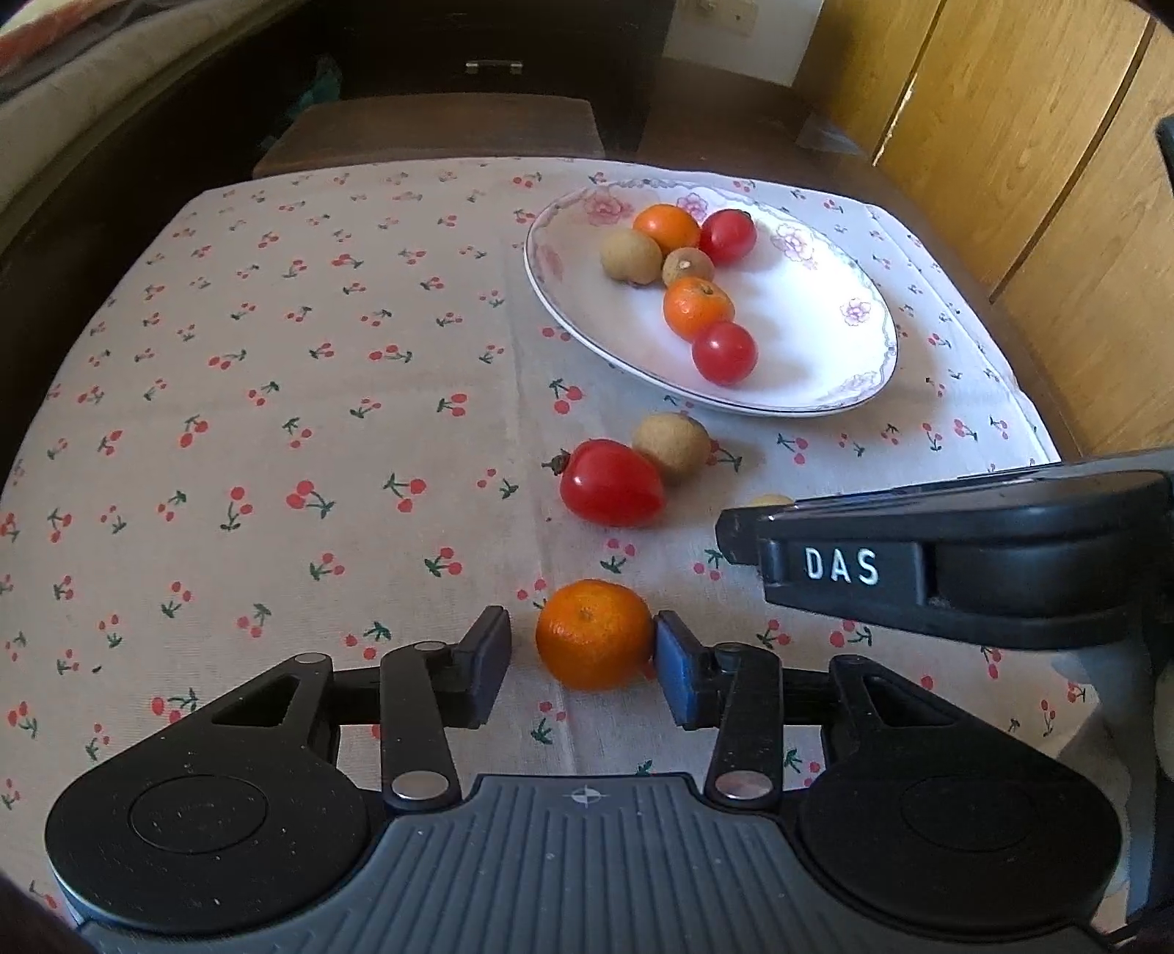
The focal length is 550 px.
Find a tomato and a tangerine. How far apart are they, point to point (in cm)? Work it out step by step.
Tomato: pixel (609, 485), depth ~ 18.0 cm
Tangerine: pixel (593, 634), depth ~ 14.0 cm
Offset across the image ~ 4.0 cm
Depth offset = 18.0 - 14.0 = 4.0 cm
Distance = sqrt(offset across the image**2 + depth offset**2) = sqrt(4.0**2 + 4.0**2) = 5.7 cm
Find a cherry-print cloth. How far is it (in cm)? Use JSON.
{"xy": [303, 432], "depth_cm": 19.7}
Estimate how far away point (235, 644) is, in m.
0.151
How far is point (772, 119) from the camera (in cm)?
111.4
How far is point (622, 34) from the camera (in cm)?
66.0
